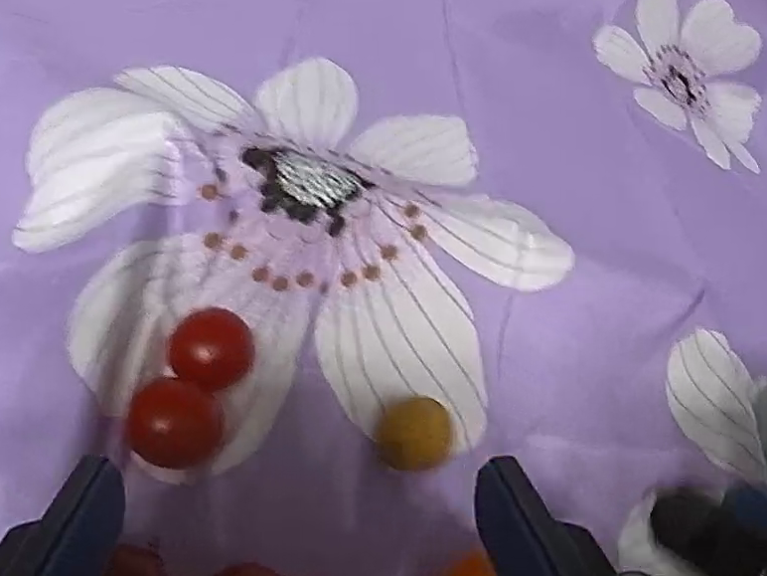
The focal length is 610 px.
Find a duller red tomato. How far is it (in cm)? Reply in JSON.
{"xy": [210, 343], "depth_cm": 17.8}
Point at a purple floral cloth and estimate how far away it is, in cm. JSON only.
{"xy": [265, 6], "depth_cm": 33.4}
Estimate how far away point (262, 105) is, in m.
0.276
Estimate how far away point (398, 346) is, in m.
0.222
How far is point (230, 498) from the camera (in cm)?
17.3
